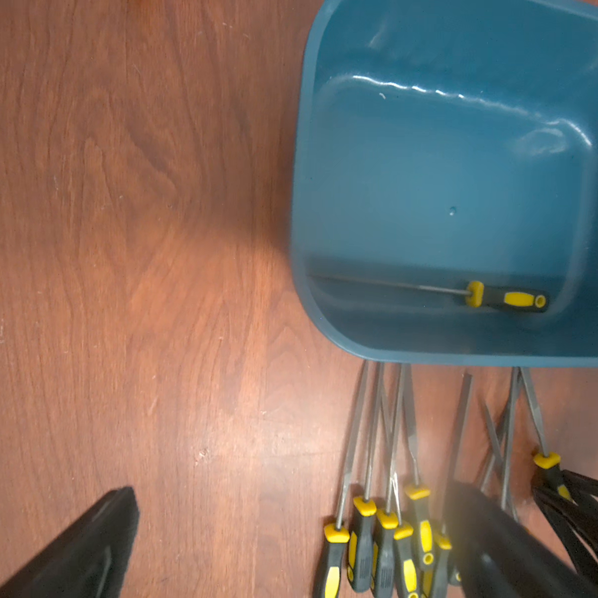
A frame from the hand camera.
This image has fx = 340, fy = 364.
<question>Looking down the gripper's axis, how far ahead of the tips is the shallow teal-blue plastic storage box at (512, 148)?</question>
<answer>19.2 cm</answer>
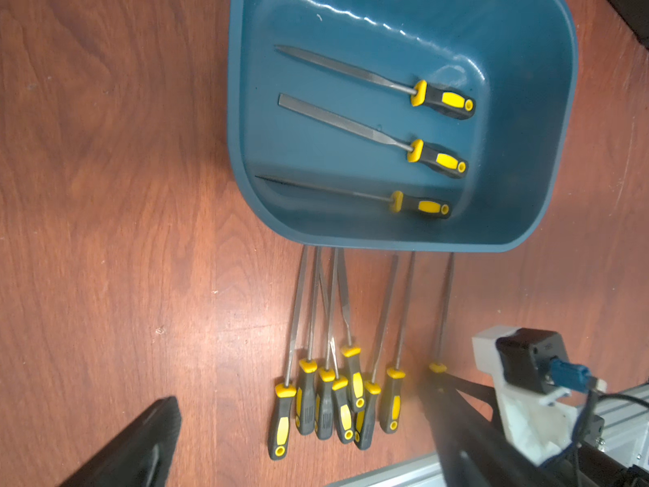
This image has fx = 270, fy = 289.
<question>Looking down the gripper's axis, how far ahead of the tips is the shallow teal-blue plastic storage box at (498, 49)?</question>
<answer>20.4 cm</answer>
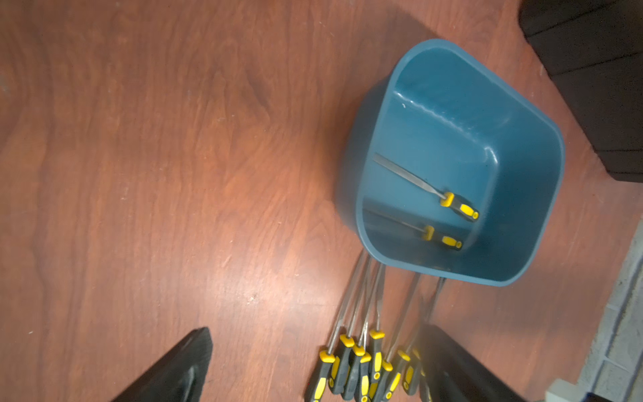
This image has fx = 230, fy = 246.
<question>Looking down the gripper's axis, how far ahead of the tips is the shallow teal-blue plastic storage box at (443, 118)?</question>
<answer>20.9 cm</answer>
